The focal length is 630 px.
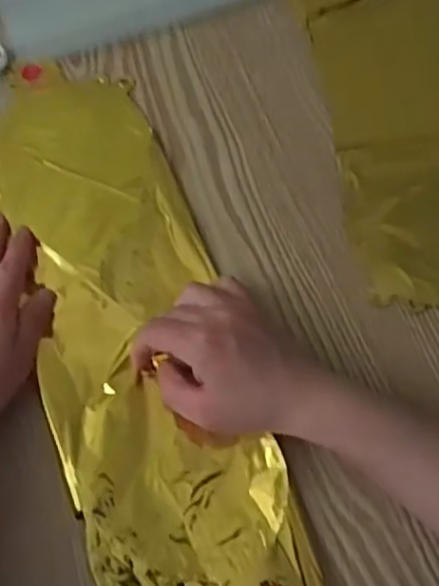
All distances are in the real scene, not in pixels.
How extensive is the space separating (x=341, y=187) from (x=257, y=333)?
14.5cm

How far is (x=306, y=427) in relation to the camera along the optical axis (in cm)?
36.0

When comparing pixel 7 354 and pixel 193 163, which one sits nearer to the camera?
pixel 7 354

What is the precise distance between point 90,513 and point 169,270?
163 mm

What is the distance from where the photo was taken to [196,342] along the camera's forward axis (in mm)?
370

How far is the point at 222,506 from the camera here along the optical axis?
1.259 feet

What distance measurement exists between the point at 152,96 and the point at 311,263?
179 millimetres

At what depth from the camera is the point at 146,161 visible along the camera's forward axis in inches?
18.04

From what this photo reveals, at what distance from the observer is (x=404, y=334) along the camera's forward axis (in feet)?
1.408

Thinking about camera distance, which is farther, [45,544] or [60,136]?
[60,136]

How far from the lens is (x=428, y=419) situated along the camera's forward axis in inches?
15.92

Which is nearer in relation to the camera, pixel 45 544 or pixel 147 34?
pixel 45 544

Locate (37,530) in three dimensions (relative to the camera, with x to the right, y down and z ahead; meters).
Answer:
(-0.110, 0.142, 0.380)

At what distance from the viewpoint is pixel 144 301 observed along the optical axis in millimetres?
426

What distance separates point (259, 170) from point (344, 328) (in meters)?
0.130

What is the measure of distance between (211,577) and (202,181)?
0.260m

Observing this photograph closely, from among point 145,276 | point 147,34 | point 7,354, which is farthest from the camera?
point 147,34

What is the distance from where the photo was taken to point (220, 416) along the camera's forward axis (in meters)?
0.366

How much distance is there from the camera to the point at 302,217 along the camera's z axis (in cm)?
45.1

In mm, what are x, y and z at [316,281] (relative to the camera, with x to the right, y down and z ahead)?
(66, -9, 439)

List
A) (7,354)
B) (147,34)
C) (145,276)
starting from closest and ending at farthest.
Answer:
(7,354) → (145,276) → (147,34)

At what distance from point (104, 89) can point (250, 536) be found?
1.098ft

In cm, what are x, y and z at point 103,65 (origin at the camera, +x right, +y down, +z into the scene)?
(-9.3, -18.2, 48.6)
